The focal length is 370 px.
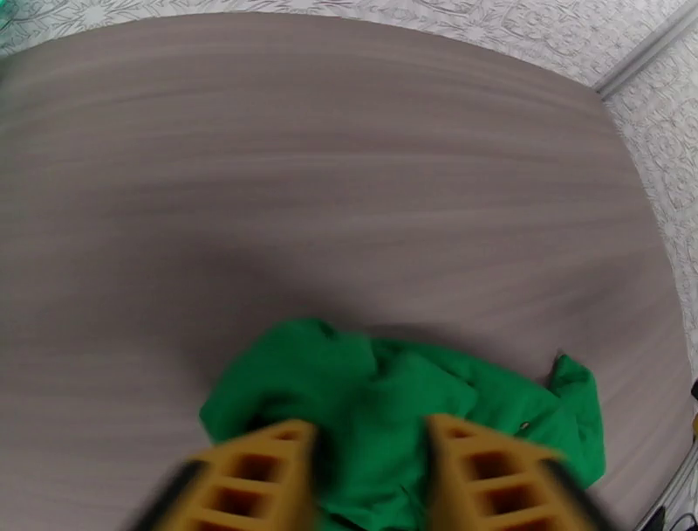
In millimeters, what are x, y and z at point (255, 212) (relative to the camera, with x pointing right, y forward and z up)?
(-70, 243, 33)

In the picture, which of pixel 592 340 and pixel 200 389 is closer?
pixel 200 389

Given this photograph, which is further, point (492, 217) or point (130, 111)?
point (492, 217)

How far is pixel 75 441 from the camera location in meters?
0.146

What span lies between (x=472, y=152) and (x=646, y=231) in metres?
0.413

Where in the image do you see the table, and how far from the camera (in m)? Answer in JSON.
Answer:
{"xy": [349, 175], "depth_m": 0.281}

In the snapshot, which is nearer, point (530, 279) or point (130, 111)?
point (130, 111)

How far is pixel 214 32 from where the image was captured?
289 millimetres

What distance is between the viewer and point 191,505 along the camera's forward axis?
47 mm

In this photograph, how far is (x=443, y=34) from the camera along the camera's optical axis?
407 mm

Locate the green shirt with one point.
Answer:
(393, 394)

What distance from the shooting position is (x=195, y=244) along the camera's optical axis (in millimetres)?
220

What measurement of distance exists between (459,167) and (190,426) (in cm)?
30.7

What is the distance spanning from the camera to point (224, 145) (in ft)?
0.824

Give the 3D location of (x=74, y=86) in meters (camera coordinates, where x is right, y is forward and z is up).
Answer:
(-0.255, 0.216, 0.156)

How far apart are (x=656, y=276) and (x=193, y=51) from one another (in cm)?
70.8

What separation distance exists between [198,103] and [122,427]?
0.244 meters

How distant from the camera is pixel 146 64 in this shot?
250 millimetres

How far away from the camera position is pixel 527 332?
0.295 m
